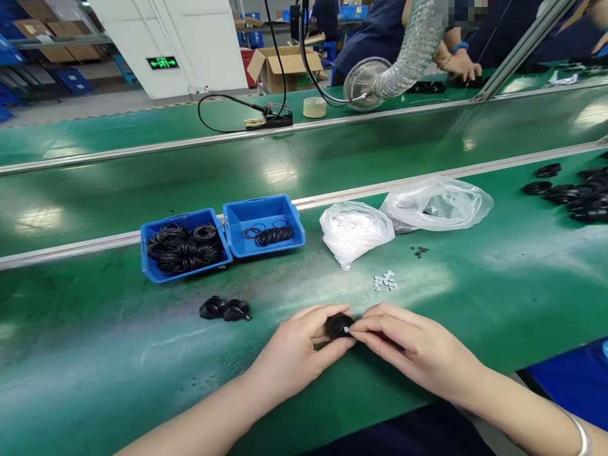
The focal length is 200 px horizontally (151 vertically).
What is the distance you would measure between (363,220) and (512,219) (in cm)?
32.9

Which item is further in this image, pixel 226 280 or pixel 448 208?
pixel 448 208

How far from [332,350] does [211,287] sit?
0.698 feet

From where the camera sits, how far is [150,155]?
1.960 ft

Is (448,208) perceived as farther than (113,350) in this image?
Yes

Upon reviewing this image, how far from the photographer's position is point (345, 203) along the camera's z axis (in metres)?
0.35

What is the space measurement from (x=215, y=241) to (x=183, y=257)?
0.189 ft

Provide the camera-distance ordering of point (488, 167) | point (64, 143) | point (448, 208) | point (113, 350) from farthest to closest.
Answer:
1. point (64, 143)
2. point (488, 167)
3. point (448, 208)
4. point (113, 350)

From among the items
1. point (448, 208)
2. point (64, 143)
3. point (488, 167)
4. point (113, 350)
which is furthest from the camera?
point (64, 143)

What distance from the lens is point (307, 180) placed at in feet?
2.62

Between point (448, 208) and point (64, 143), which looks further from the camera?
point (64, 143)

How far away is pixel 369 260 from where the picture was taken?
0.35m

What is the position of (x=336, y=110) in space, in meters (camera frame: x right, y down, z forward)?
(0.115, -0.564, 0.742)

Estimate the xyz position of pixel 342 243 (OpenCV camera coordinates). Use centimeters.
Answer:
(6.2, 3.3, 33.4)

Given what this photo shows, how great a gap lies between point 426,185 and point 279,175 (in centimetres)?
51.2

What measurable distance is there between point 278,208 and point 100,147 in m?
0.72

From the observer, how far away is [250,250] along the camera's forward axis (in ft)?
1.19

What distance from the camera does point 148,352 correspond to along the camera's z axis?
9.97 inches

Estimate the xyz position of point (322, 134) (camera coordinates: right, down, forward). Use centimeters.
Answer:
(6.2, -44.0, 72.2)

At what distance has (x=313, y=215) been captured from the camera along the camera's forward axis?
408mm

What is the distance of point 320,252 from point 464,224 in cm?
24.5

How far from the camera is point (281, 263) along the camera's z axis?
345 mm

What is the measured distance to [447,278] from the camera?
33.2cm
